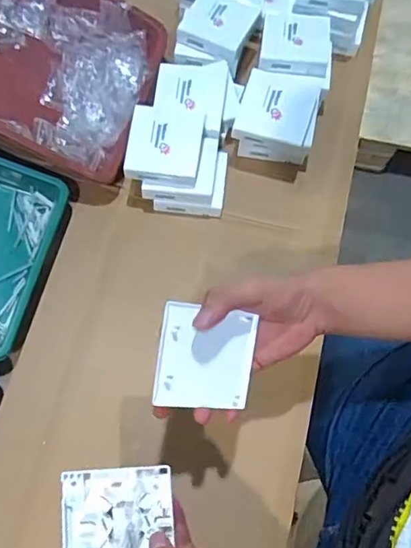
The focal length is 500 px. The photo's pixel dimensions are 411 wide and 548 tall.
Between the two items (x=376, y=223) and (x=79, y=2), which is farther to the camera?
(x=376, y=223)

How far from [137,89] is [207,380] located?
42.7cm

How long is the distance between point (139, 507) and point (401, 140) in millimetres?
1467

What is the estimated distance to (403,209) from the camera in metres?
1.631

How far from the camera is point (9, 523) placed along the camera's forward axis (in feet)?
1.727

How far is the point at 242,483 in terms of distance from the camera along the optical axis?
1.695 ft

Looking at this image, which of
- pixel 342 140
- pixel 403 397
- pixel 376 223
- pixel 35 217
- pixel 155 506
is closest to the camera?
pixel 155 506

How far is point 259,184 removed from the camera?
68.3 cm

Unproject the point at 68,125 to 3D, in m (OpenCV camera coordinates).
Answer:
(-0.180, -0.189, 0.668)

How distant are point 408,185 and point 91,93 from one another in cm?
121.1

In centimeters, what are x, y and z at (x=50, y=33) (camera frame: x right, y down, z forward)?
(-20.7, -31.1, 69.2)

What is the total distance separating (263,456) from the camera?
1.752 ft

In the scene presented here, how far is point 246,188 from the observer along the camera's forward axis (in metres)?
0.676

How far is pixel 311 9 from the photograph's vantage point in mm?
725

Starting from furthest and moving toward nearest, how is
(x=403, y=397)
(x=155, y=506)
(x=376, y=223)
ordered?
(x=376, y=223) → (x=403, y=397) → (x=155, y=506)

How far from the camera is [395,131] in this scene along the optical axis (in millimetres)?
1591

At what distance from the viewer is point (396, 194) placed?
163.8 cm

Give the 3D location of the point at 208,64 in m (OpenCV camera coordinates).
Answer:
(0.000, -0.264, 0.695)

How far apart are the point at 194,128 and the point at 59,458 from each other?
1.454ft

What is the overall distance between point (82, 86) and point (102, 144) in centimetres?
7.6

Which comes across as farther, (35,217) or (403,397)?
(35,217)

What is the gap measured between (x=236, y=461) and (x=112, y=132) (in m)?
0.444
